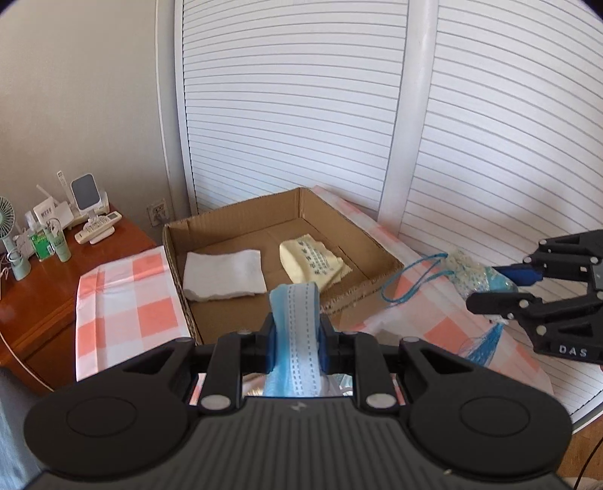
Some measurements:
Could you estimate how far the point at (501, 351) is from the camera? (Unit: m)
About 0.304m
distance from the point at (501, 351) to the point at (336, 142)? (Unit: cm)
About 50.8cm
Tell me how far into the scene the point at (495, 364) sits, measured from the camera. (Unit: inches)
About 11.4in
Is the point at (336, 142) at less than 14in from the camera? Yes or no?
No
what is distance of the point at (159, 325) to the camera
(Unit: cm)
About 33.7cm
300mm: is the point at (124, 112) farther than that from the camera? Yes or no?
Yes
